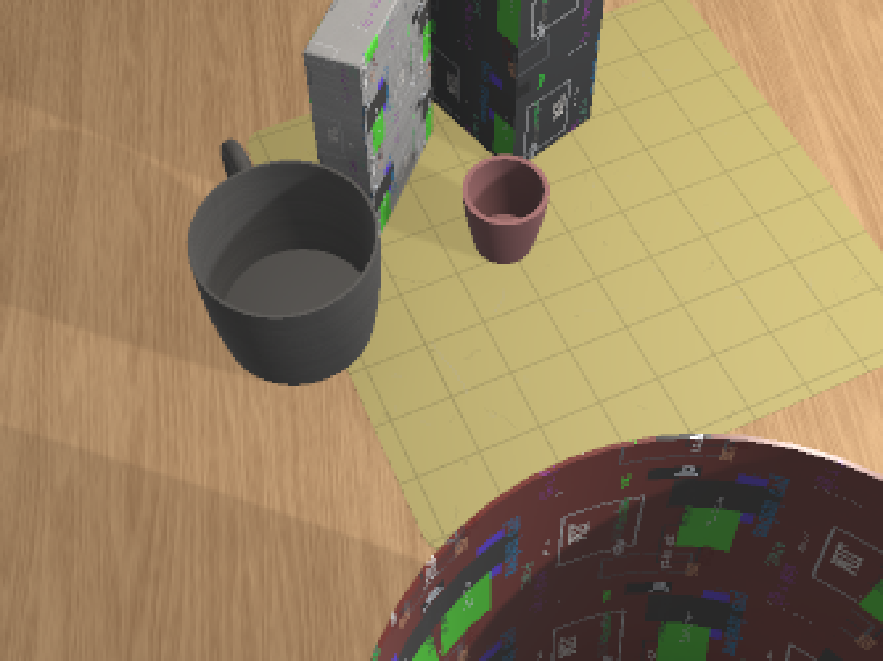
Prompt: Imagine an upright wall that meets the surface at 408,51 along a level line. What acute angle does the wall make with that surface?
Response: 0°

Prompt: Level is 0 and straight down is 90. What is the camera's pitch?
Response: 59°

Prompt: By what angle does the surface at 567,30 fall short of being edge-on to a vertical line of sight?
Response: 0°

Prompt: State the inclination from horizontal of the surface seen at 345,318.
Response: 88°

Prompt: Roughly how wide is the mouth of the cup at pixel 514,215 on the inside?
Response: 40 millimetres

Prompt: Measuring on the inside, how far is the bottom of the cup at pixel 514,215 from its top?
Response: 42 millimetres

